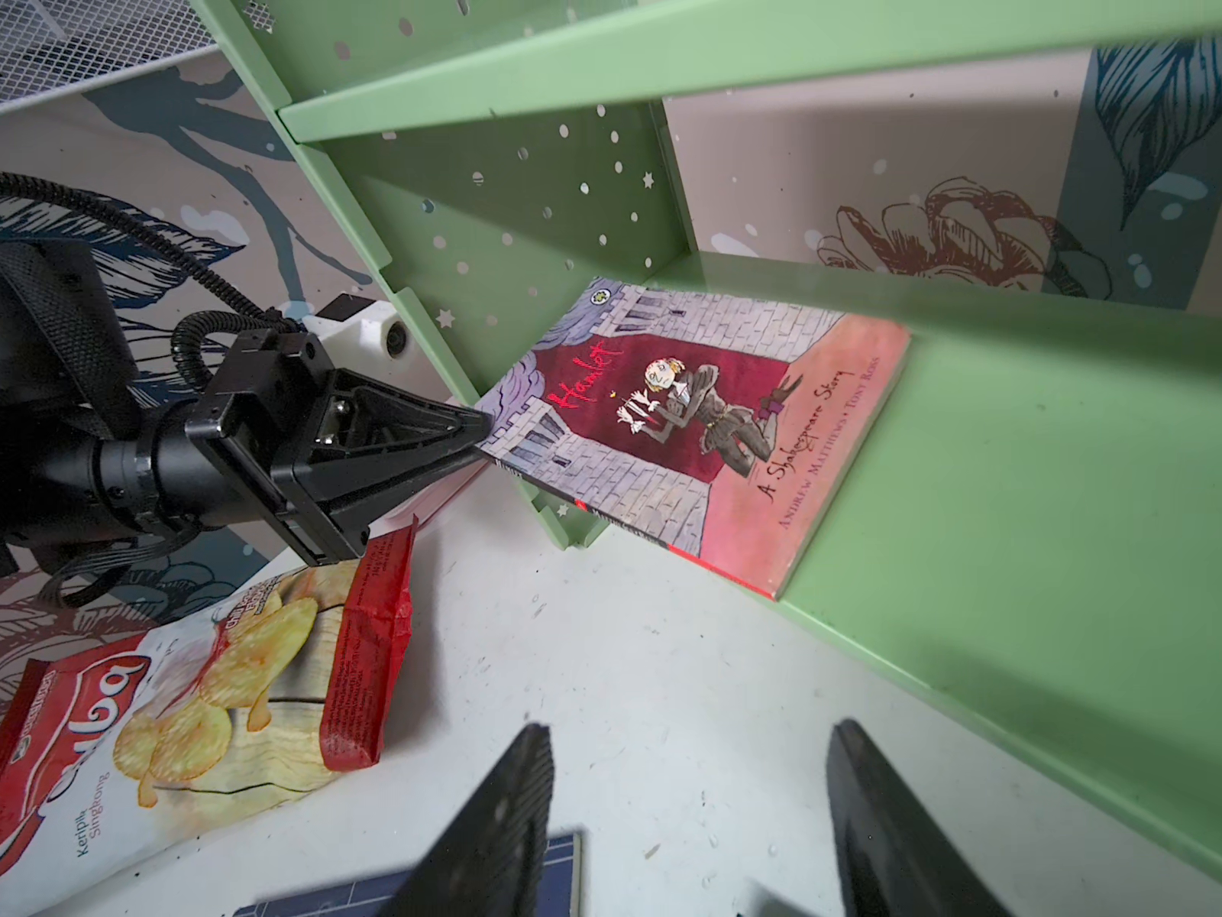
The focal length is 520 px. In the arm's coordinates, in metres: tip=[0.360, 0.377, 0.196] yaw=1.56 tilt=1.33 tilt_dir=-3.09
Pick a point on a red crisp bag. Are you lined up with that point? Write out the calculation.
Red crisp bag: pixel (198, 714)
Going straight down, the gripper lands at: (745, 838)
Offset right in the image ~ -0.324 m
Offset up in the image ~ 0.092 m
Image right, in the arm's axes = (cos(yaw), sin(yaw)) = (cos(1.56), sin(1.56)) = (0.011, 1.000)
Image up, in the arm's axes = (-sin(yaw), cos(yaw)) = (-1.000, 0.011)
Move = offset right * image right + offset up * image up = -0.324 * (0.011, 1.000) + 0.092 * (-1.000, 0.011) = (-0.096, -0.323) m
Goal = tip + move = (0.360, 0.377) + (-0.096, -0.323) = (0.264, 0.054) m
Length of the move = sqrt((-0.096)**2 + (-0.323)**2) = 0.337 m
Lined up (within 0.02 m)? 0.337 >= 0.02, so no
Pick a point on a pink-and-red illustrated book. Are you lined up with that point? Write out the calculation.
Pink-and-red illustrated book: pixel (697, 429)
Going straight down, the gripper lands at: (745, 838)
Offset right in the image ~ -0.009 m
Offset up in the image ~ 0.141 m
Image right, in the arm's axes = (cos(yaw), sin(yaw)) = (cos(1.56), sin(1.56)) = (0.011, 1.000)
Image up, in the arm's axes = (-sin(yaw), cos(yaw)) = (-1.000, 0.011)
Move = offset right * image right + offset up * image up = -0.009 * (0.011, 1.000) + 0.141 * (-1.000, 0.011) = (-0.141, -0.007) m
Goal = tip + move = (0.360, 0.377) + (-0.141, -0.007) = (0.219, 0.370) m
Length of the move = sqrt((-0.141)**2 + (-0.007)**2) = 0.141 m
Lined up (within 0.02 m)? 0.141 >= 0.02, so no
